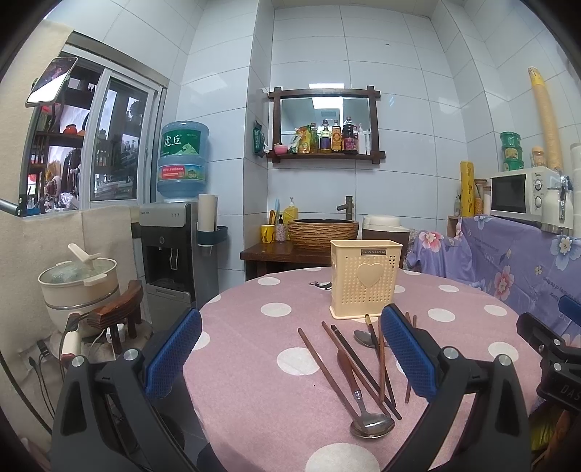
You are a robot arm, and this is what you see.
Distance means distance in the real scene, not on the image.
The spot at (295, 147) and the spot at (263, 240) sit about 61 cm from each other.
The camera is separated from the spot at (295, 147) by 131 cm.
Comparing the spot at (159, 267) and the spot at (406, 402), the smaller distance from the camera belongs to the spot at (406, 402).
